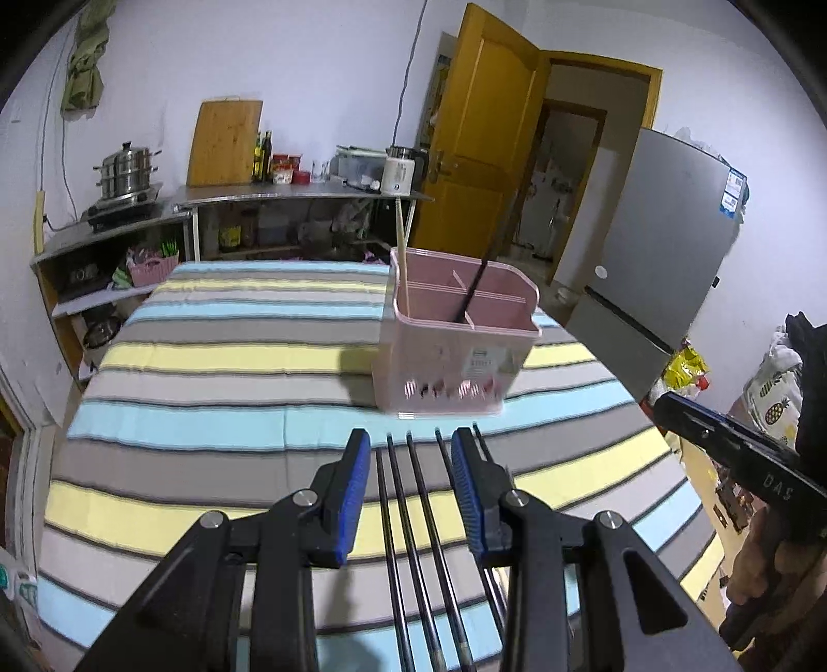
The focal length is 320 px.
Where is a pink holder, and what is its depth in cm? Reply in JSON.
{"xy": [455, 352], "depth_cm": 28.2}
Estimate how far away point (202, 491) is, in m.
0.200
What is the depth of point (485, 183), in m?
1.710
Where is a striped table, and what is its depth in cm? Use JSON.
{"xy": [207, 362], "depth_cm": 30.8}
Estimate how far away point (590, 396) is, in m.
0.399
